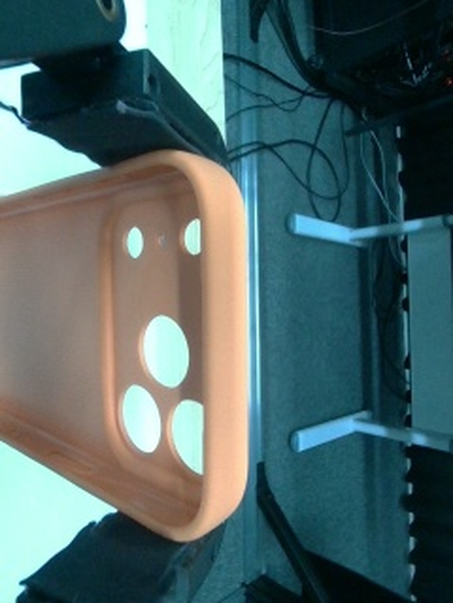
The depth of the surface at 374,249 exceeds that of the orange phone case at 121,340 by 171 cm.
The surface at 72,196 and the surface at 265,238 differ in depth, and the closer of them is the surface at 72,196.
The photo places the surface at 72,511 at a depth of 27 cm.
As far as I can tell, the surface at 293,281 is 143 cm from the camera.
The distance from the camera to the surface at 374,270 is 180 cm.
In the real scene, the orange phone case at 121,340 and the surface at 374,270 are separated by 184 cm, point to point.
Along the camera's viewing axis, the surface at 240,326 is 7 cm out.
